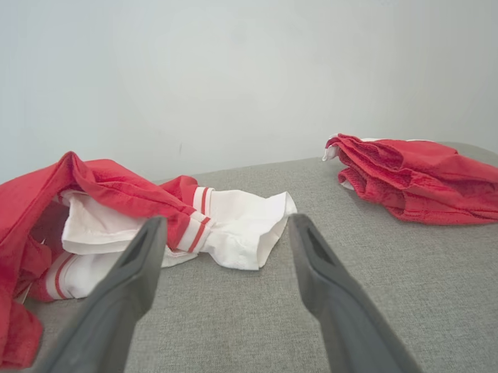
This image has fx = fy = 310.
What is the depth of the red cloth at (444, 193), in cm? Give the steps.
Real size ~ 6.9 cm
Edges: (442, 224), (449, 147)
Apparent size = sqrt((449 - 442)**2 + (224 - 147)**2) = 77 px
Distance from the camera = focal length * real size / apparent size = 310 * 6.9 / 77 = 27.8 cm
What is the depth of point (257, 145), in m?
0.606
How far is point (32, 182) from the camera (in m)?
0.219
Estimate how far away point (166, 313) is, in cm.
23.0
